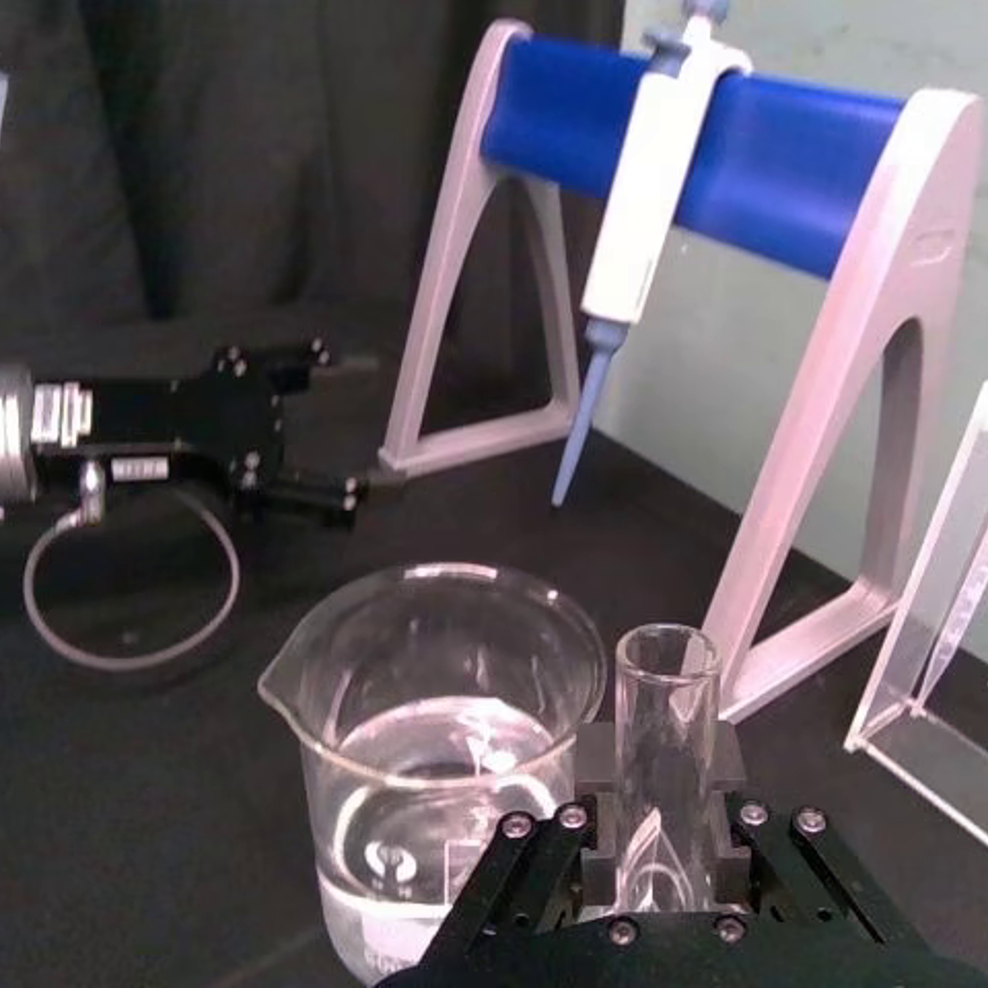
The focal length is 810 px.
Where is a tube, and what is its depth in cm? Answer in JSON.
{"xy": [665, 715], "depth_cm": 13.6}
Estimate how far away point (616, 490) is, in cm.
58.0
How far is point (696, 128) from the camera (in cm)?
34.7
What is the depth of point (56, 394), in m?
0.342
